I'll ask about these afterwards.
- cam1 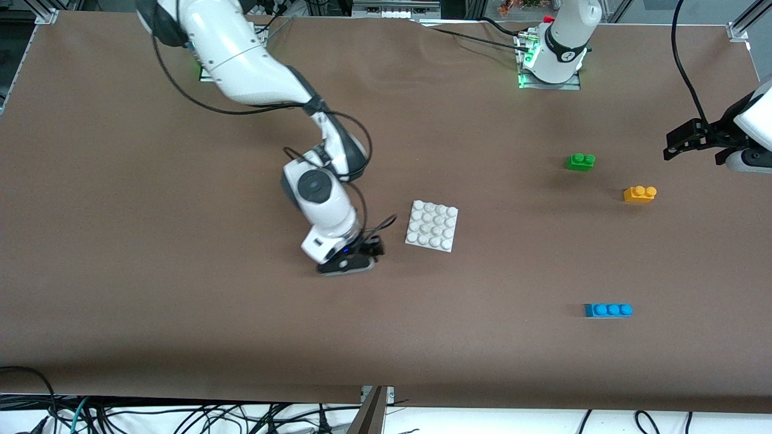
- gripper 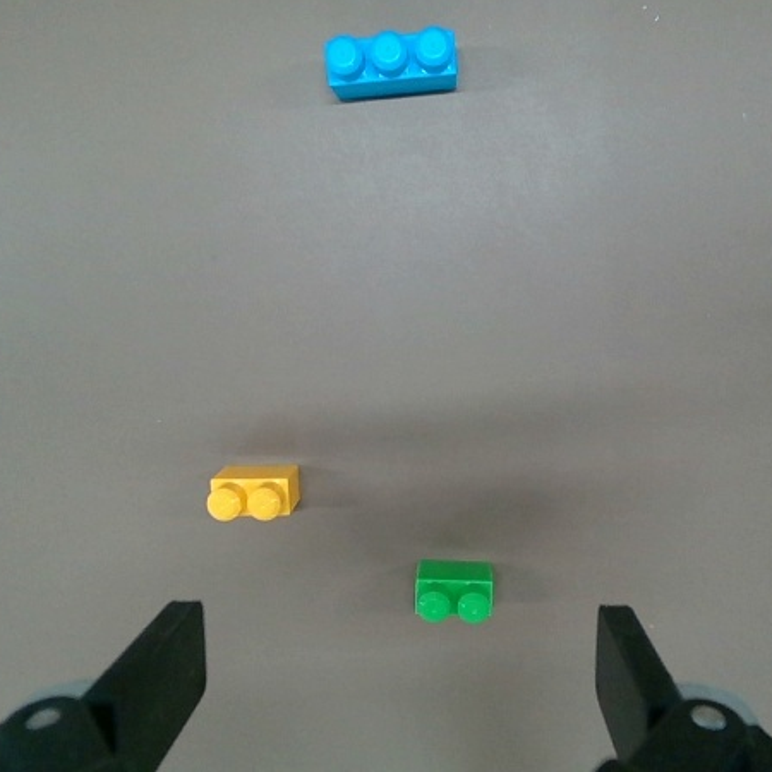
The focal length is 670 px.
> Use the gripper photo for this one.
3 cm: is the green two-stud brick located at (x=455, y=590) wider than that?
yes
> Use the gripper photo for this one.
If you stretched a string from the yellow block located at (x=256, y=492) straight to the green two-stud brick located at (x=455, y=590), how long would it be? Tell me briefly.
Just about 17.6 cm.
